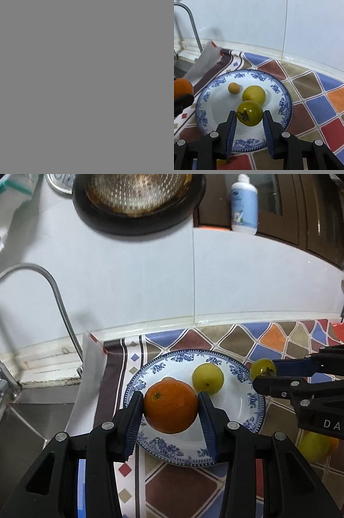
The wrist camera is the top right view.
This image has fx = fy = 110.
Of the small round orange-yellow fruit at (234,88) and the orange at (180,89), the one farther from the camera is the small round orange-yellow fruit.
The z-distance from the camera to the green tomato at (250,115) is 12 cm.
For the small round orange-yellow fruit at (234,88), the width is 3 cm.
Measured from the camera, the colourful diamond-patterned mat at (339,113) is 21 cm away.
